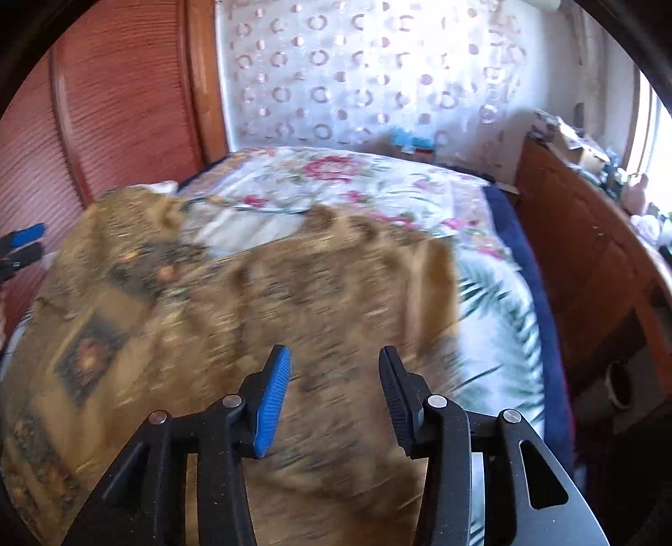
- Depth reading at the spot at (312, 416)? Give it in inches. Digits only.
= 5.2
- Depth reading at the spot at (318, 93)? Give it in inches. Digits only.
= 59.0
- Depth reading at the spot at (151, 225)? Give it in inches. Digits only.
= 10.7
- Depth reading at the spot at (456, 78)? Give it in inches. Digits only.
= 45.8
- Depth reading at the spot at (368, 242)? Give it in inches. Digits only.
= 9.1
